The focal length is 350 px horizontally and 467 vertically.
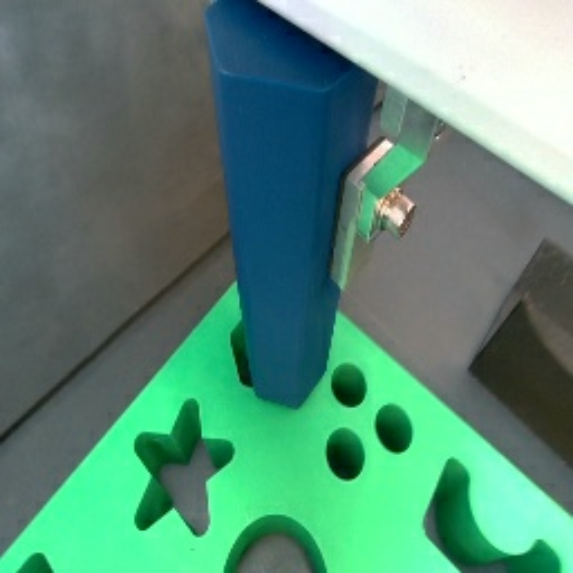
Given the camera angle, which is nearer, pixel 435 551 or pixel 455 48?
pixel 455 48

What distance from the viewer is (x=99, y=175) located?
0.865ft

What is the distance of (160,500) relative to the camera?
205 millimetres

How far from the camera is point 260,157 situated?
0.327 ft

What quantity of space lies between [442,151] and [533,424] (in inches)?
9.32

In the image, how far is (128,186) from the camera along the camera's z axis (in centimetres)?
27.6

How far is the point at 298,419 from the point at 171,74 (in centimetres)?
23.1

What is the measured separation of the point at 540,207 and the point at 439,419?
259 mm

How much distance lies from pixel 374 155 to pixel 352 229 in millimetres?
19

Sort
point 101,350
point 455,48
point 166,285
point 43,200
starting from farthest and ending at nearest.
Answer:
1. point 166,285
2. point 101,350
3. point 43,200
4. point 455,48

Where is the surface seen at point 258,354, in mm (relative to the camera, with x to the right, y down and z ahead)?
(-10, 24, 172)

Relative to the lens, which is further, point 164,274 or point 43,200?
point 164,274

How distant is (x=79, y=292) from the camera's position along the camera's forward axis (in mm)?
261

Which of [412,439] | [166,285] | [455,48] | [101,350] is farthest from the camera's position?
[166,285]

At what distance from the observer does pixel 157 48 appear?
0.281m

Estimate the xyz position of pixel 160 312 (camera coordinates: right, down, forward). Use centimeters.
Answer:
(-10.0, 1.5, 29.3)

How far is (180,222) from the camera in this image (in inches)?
11.77

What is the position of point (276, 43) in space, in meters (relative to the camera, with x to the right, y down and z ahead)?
(-0.001, -0.048, 0.092)

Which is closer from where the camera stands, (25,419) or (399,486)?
(399,486)

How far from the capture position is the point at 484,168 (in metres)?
0.380

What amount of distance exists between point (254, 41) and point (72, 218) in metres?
0.219

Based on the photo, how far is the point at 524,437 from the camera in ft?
0.826

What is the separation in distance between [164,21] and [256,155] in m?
0.244
